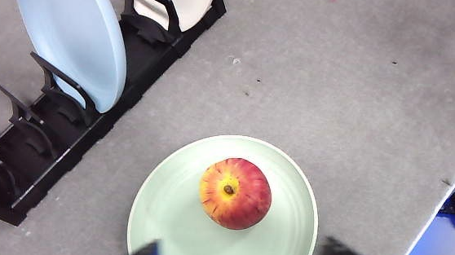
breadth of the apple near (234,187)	7.2 cm
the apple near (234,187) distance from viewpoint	37.0 cm
